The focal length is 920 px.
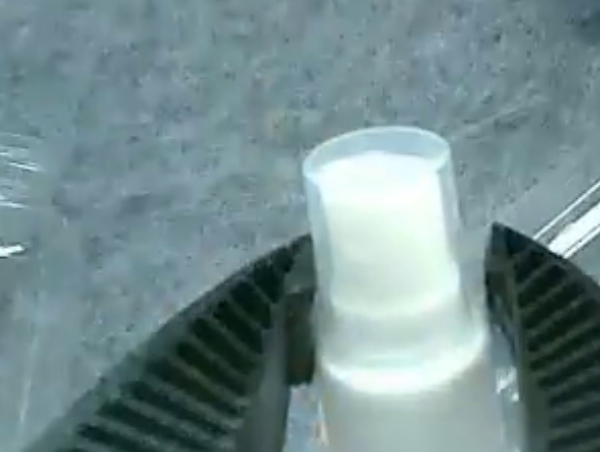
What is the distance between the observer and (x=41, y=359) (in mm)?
234

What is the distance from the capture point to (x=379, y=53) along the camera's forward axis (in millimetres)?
226

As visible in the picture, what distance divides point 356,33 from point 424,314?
0.12 m

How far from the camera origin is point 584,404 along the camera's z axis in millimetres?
94

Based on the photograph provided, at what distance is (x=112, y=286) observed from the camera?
0.23 metres

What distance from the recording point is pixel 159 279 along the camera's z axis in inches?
9.09

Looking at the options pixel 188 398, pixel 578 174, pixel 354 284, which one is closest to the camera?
pixel 188 398

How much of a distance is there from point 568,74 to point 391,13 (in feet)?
0.15

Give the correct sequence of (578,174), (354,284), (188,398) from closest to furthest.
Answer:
(188,398)
(354,284)
(578,174)

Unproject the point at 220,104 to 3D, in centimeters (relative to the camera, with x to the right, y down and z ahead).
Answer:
(-2.0, -3.0, 23.2)

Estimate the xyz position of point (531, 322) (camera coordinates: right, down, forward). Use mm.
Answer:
(28, 12, 109)

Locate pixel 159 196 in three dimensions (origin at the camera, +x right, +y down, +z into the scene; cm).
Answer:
(-3.5, -0.8, 23.3)

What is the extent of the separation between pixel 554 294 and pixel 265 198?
122 mm

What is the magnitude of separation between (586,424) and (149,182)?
16.0 centimetres

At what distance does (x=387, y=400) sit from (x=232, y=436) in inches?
1.42

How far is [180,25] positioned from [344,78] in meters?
0.04

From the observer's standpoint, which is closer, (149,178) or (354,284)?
(354,284)

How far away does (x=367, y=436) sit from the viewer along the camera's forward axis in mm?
130

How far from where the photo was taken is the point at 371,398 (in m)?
0.13

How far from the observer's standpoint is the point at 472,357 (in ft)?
0.41

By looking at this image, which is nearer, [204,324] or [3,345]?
[204,324]

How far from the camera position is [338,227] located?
0.404 ft
